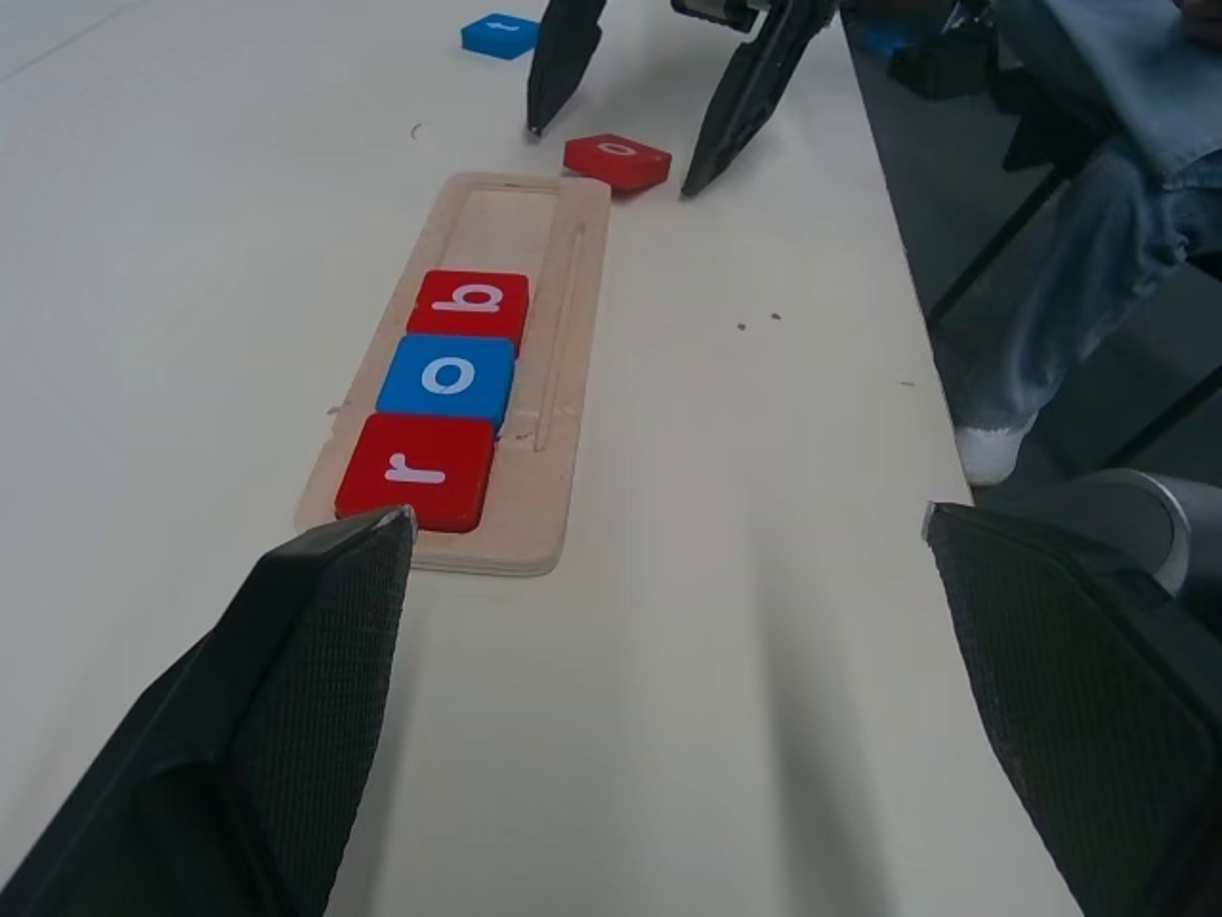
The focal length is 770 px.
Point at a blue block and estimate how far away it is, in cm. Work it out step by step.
Location: (443, 377)
Edge pixels: (393, 368), (510, 384)
Apparent size = √((510 − 393)² + (384 − 368)²) = 118 px
Real size ≈ 3.5 cm
Depth = focal length × real size ÷ apparent size = 770 × 3.5 ÷ 118 = 22.8 cm
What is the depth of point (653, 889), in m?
0.145
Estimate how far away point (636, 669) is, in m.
0.175
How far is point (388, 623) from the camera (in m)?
0.095
